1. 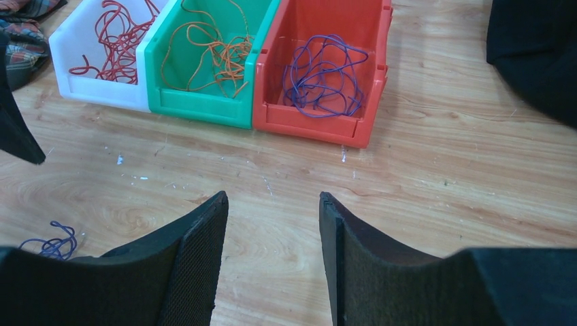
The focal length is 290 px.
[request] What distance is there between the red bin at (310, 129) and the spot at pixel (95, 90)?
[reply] 25.3 centimeters
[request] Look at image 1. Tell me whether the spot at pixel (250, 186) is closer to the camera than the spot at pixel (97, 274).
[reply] no
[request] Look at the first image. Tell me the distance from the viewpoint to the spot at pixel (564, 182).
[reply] 28.6 centimeters
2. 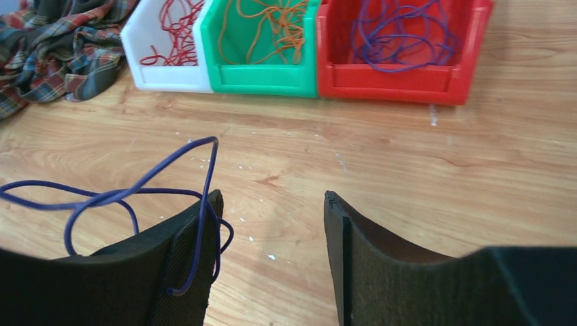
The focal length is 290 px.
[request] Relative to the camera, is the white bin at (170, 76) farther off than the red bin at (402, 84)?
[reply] yes
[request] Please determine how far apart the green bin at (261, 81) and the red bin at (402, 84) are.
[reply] 12.9 centimeters
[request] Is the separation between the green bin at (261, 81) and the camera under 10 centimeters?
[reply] no
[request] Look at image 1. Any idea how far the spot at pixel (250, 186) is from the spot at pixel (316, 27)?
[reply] 22.6 centimeters
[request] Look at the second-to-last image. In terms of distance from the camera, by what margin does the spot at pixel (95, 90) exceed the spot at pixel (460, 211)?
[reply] 5.7 centimeters
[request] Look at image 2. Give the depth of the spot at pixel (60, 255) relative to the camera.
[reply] 33.3 centimeters
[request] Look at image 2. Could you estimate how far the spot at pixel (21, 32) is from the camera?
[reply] 46.2 centimeters
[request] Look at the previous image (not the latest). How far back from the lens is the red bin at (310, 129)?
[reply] 29.4 centimeters
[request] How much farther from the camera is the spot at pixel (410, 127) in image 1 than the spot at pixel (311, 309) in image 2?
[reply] 10.6 centimeters
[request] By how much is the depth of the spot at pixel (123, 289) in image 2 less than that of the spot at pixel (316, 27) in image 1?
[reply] 31.9 centimeters
